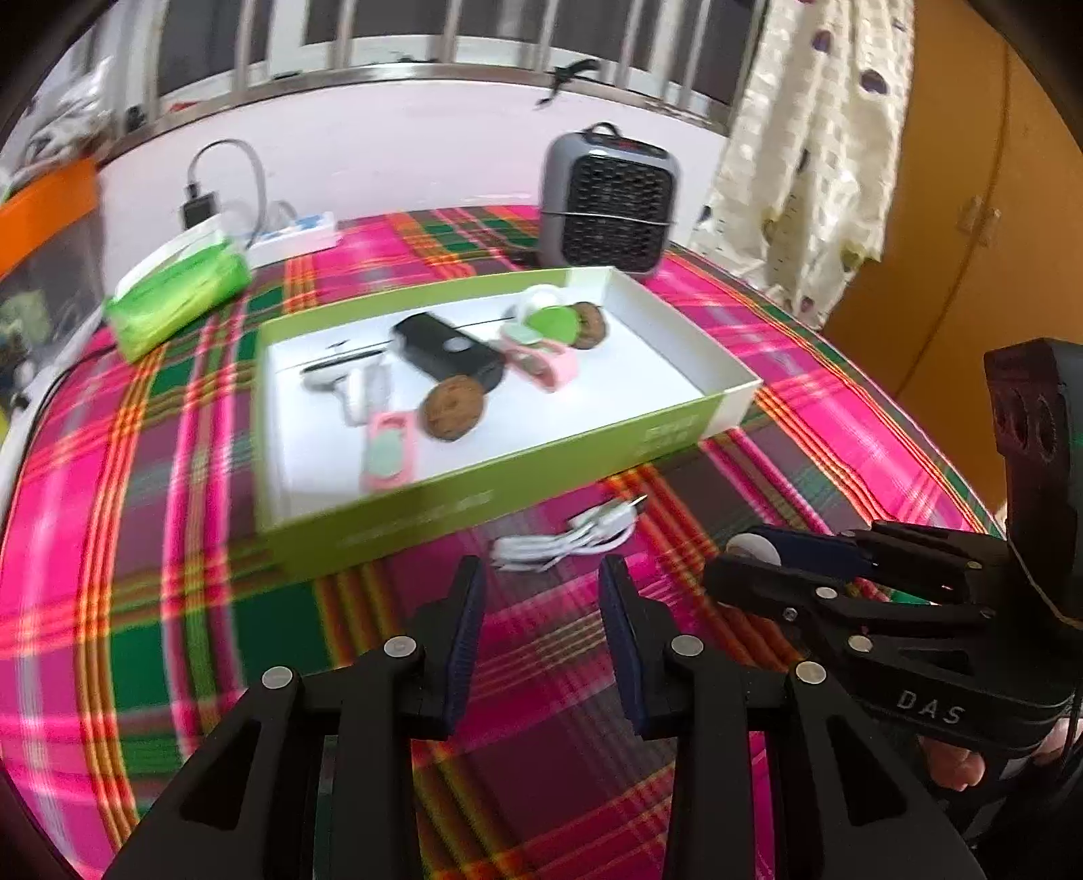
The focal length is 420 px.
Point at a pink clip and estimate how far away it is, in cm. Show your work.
Location: (550, 365)
Endpoints: (525, 375), (551, 339)
Apparent span = √((551 − 525)² + (375 − 339)²) = 44 px
Actual span ≈ 2.4 cm
Distance = focal length × actual span ÷ apparent span = 420 × 2.4 ÷ 44 = 22.9 cm
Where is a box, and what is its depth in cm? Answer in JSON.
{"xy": [660, 386], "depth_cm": 24.1}
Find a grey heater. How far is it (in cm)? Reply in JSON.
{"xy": [607, 187], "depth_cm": 27.5}
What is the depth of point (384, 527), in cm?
13.2
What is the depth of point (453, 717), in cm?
6.6
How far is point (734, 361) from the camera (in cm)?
21.3
